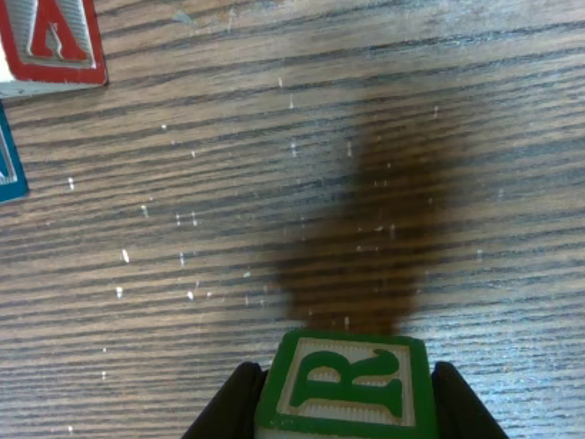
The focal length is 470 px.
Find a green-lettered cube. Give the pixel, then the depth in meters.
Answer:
(342,388), 0.079 meters

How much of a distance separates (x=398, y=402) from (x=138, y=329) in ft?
0.264

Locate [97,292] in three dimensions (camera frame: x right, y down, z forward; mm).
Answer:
(-52, 20, 130)

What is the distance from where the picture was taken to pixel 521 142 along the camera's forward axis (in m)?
0.097

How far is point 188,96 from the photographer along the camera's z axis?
111 mm

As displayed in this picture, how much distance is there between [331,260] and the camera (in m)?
0.113

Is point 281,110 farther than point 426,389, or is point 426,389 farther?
point 281,110

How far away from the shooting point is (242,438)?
7.2 centimetres

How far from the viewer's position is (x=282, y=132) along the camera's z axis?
0.354 ft

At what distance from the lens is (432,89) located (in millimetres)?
98

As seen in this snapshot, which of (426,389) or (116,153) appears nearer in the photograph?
(426,389)

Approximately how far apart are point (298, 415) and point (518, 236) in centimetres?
6.4

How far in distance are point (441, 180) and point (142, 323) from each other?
0.285 ft

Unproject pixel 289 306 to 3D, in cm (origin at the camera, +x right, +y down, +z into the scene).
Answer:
(0.0, 2.2, 11.8)

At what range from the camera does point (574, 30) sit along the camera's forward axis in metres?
0.089

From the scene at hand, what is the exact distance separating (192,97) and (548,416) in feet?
0.383

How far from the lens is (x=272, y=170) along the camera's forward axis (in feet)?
0.363

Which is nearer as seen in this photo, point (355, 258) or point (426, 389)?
point (426, 389)
